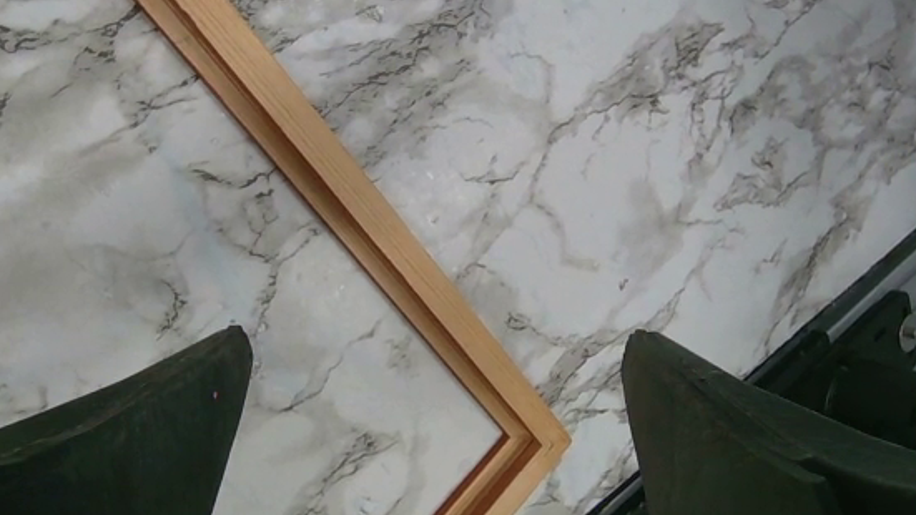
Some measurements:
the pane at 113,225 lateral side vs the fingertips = left
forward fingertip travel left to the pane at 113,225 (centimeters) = 7
